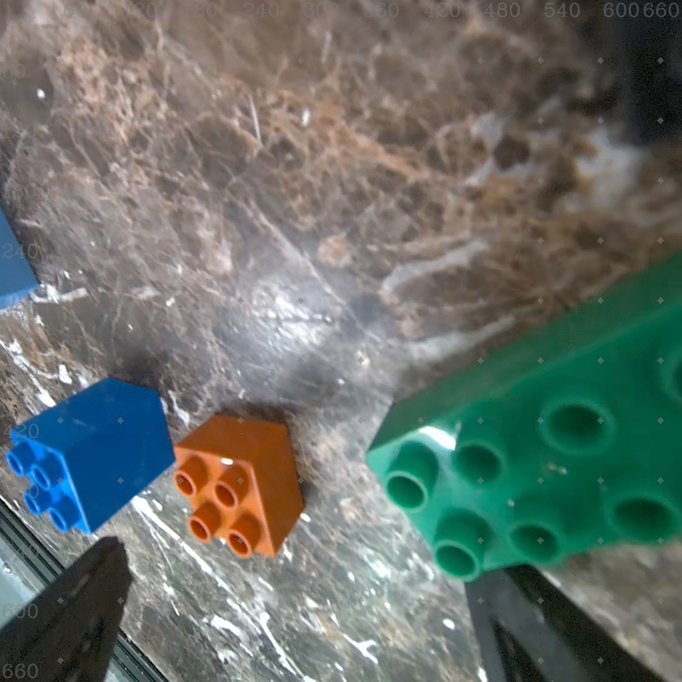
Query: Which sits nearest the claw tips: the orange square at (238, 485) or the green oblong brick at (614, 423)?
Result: The orange square.
